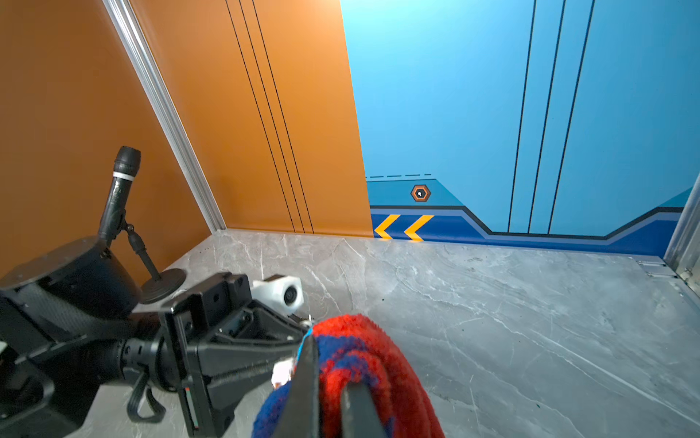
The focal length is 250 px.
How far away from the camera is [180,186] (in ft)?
2.70

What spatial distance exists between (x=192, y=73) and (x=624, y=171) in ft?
3.29

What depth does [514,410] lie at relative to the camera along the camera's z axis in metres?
0.30

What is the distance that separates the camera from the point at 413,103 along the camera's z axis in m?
0.51

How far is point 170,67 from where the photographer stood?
0.71 metres

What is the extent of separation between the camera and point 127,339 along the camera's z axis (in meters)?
0.20

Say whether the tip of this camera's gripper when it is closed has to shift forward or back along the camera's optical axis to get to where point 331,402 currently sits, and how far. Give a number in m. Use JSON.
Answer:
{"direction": "back", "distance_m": 0.029}

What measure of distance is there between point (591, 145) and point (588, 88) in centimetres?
9.2

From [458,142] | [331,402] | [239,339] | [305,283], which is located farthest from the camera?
[305,283]

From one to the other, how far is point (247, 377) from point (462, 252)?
512 mm

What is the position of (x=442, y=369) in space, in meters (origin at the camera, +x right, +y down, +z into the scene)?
(0.144, 0.209, 0.352)

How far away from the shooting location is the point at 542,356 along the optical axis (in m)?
0.34

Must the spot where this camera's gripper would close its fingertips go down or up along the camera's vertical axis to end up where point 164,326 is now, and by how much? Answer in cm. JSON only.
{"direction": "down", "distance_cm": 2.2}

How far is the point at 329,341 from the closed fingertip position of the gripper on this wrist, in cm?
1.8

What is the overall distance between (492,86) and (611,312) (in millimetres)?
392

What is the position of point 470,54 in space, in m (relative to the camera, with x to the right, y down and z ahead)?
(0.230, -0.268, 0.441)

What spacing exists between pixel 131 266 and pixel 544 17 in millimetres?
1057

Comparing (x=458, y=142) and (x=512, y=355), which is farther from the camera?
(x=458, y=142)

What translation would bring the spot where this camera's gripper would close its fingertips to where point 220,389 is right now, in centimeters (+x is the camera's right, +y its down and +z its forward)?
(-8.7, 6.4, 7.7)

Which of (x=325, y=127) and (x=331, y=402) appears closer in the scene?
(x=331, y=402)

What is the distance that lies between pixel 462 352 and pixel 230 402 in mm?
332

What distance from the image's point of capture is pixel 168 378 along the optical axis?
18.6cm

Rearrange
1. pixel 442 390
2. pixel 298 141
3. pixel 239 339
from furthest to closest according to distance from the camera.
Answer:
pixel 298 141, pixel 442 390, pixel 239 339

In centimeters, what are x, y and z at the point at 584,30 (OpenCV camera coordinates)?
(37.8, -26.6, 38.1)

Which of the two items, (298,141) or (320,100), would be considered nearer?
(320,100)

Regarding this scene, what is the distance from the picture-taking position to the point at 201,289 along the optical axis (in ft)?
0.63

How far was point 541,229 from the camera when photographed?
1.741ft
